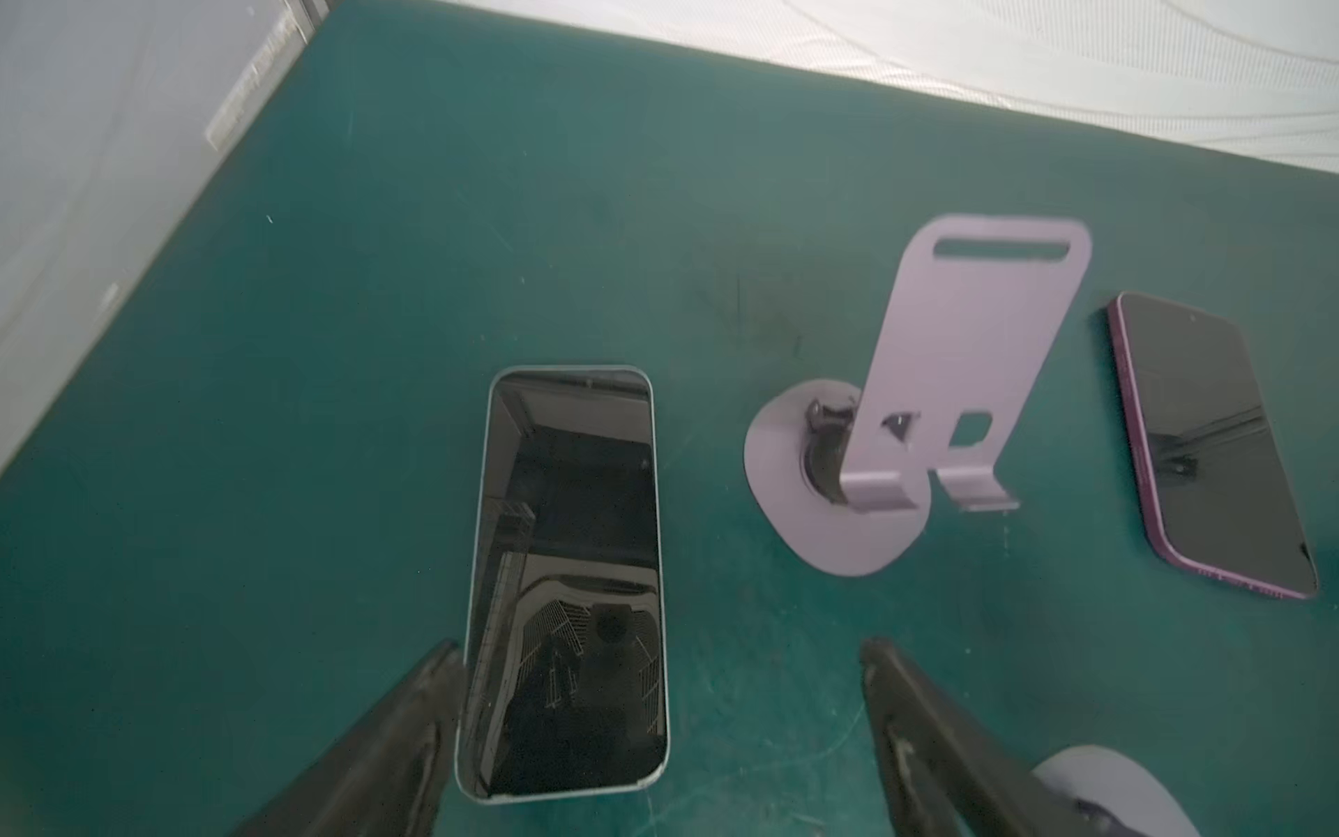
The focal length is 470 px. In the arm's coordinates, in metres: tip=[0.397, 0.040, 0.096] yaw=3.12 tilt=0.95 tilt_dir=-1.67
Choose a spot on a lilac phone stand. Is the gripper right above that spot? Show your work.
Lilac phone stand: at (992, 318)
Spot straight below the gripper: (631, 668)
Gap right in the image ~ 0.096 m
Gap up in the image ~ 0.082 m
Image right, in the arm's axes = (cos(yaw), sin(yaw)) = (cos(3.12), sin(3.12)) = (-1.000, 0.022)
Image up, in the arm's axes = (-sin(yaw), cos(yaw)) = (-0.022, -1.000)
Move = gap right * image right + gap up * image up = 0.096 * (-1.000, 0.022) + 0.082 * (-0.022, -1.000) = (-0.098, -0.080) m
Target = tip + move = (0.397, 0.040) + (-0.098, -0.080) = (0.299, -0.040) m
Distance to move = sqrt((-0.098)**2 + (-0.080)**2) = 0.127 m
Lined up (within 0.02 m)? 0.127 >= 0.02, so no
